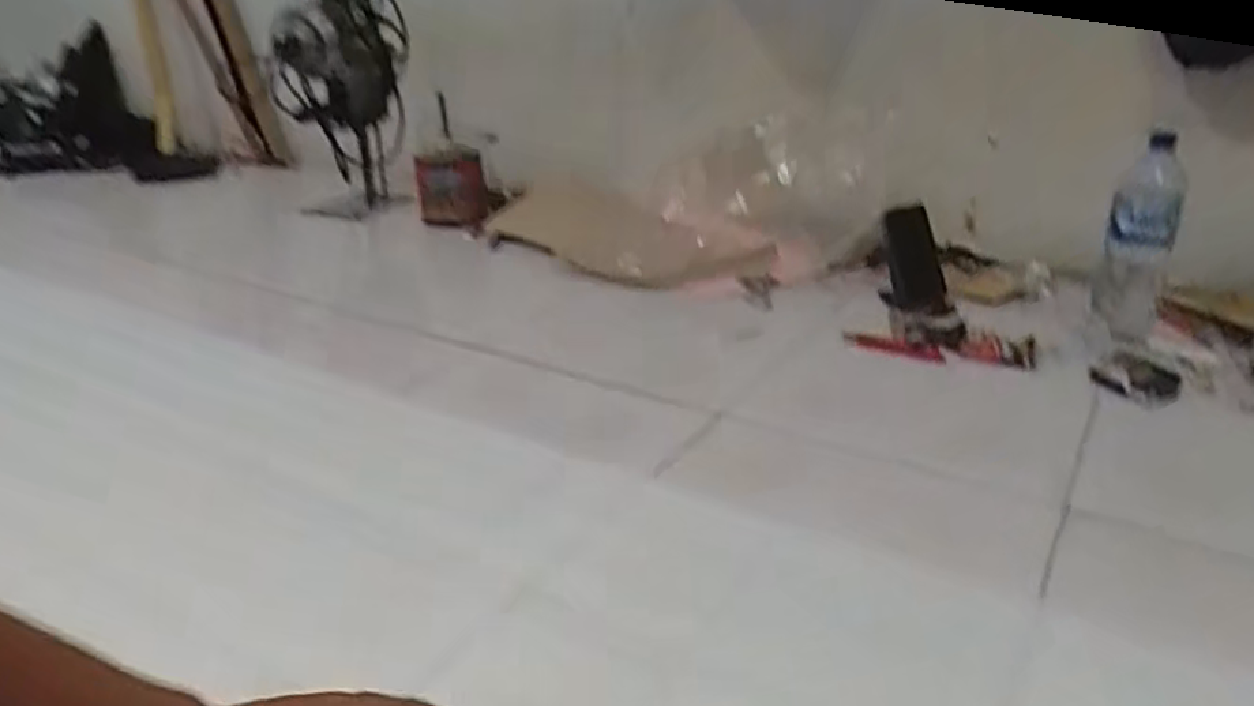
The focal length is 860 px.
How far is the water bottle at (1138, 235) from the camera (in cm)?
116.4
